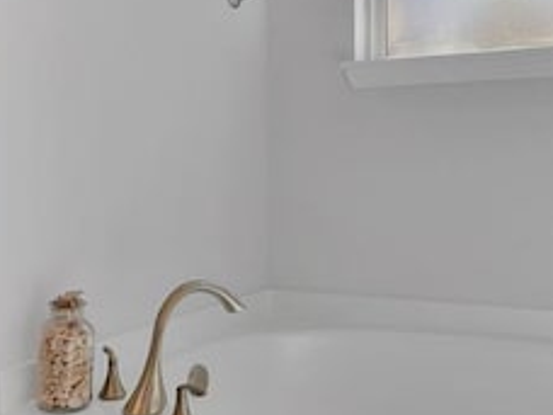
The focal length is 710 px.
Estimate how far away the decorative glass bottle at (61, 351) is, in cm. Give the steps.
Edge pixels: (69, 290), (63, 413)
Physical size ≈ 23.5 cm
Apparent size = √((69 - 63)² + (413 - 290)²) = 123 px
Distance = focal length × physical size / apparent size = 710 × 23.5 / 123 = 135.7 cm
